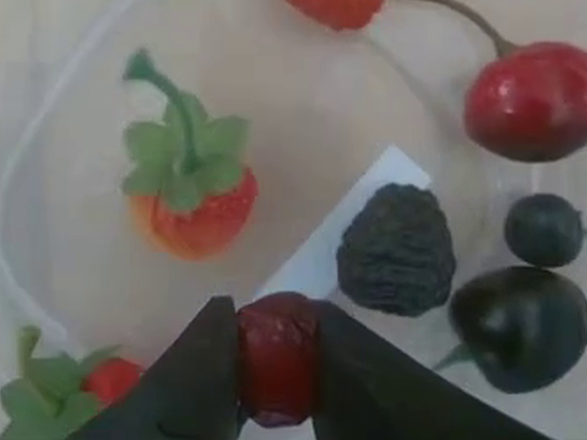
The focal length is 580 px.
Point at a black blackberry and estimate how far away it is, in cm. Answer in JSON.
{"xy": [396, 251], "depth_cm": 12.1}
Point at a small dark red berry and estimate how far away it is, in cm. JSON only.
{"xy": [276, 354], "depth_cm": 9.3}
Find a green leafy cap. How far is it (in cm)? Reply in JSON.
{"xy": [188, 186], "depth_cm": 12.8}
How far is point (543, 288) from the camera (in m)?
0.115
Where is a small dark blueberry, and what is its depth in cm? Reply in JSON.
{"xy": [543, 228], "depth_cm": 11.6}
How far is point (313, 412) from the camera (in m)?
0.095
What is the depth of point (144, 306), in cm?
14.7
